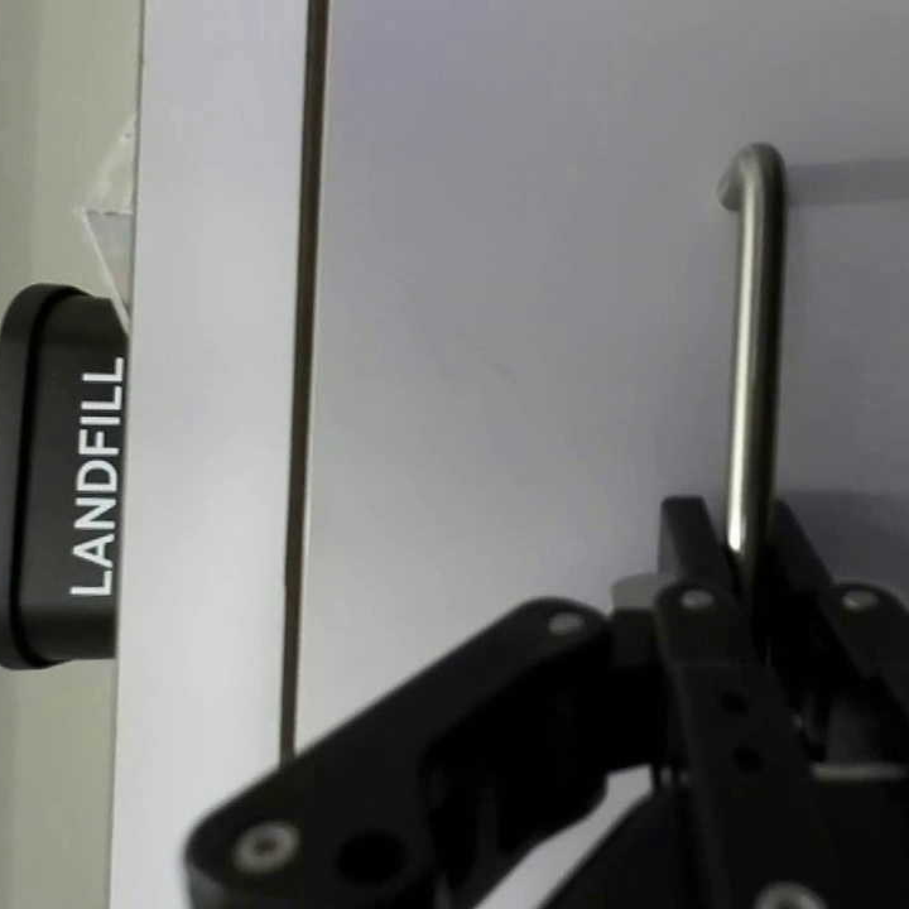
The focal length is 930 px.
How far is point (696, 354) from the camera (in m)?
0.172
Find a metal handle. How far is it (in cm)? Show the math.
Location: (751, 184)
Endpoints: (749, 145), (760, 557)
Size in pixels = sqrt((760 - 749)^2 + (557 - 145)^2) = 412 px
Physical size ≈ 6.9 cm
Distance from the camera = focal length * physical size / size in pixels = 930 * 6.9 / 412 = 15.6 cm
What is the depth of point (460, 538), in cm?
17.4
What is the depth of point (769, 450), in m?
0.153
